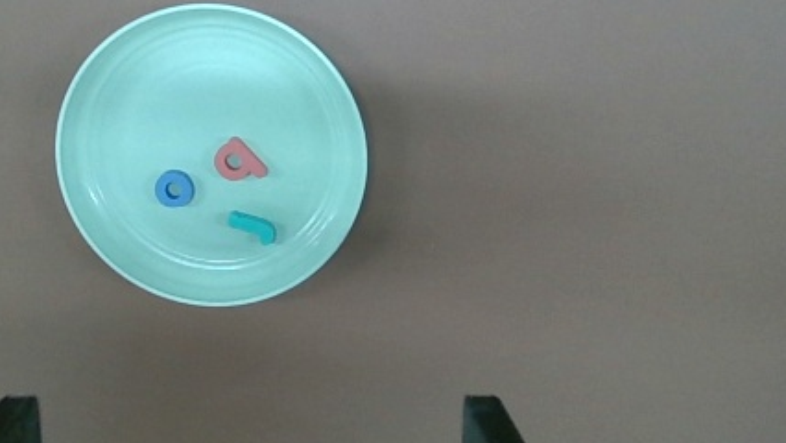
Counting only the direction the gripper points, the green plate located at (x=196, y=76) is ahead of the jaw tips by 30.9 cm.
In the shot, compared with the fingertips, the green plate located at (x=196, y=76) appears higher.
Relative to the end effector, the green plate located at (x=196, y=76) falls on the left.
